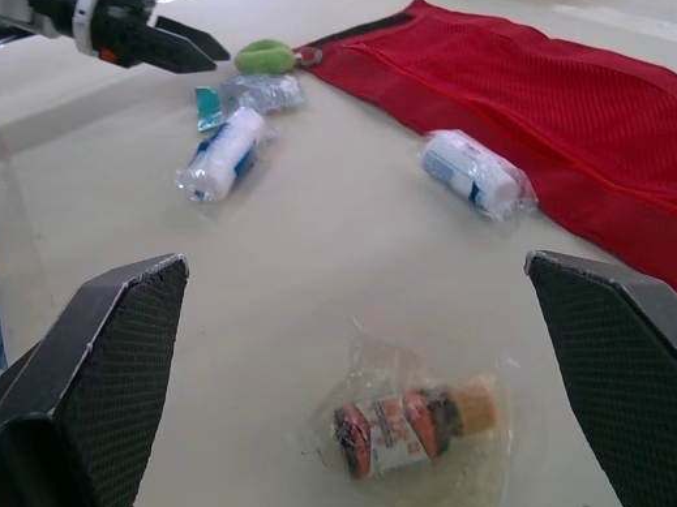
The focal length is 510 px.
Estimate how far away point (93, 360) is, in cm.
6.4
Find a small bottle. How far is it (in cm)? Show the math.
Location: (393, 432)
Edges: (340, 445), (494, 406)
Apparent span = sqrt((494 - 340)^2 + (445 - 406)^2) = 159 px
Real span ≈ 6.5 cm
Depth = focal length * real span / apparent span = 510 * 6.5 / 159 = 20.8 cm
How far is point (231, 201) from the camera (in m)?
0.351
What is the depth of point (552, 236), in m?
0.281
